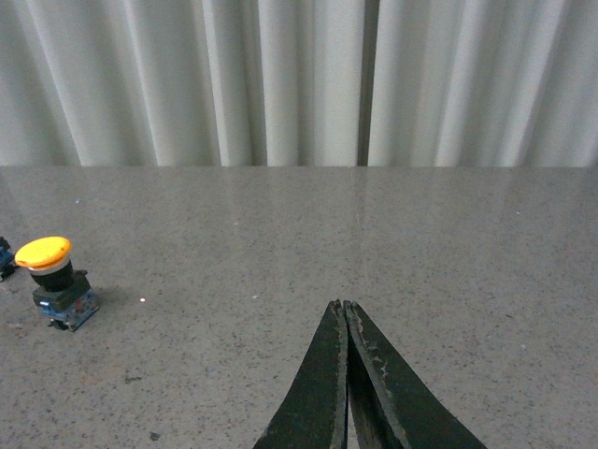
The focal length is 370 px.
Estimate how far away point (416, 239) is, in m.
0.445
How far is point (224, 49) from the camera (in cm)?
58.1
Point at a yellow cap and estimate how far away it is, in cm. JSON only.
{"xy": [44, 253], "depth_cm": 29.2}
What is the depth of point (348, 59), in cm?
57.6
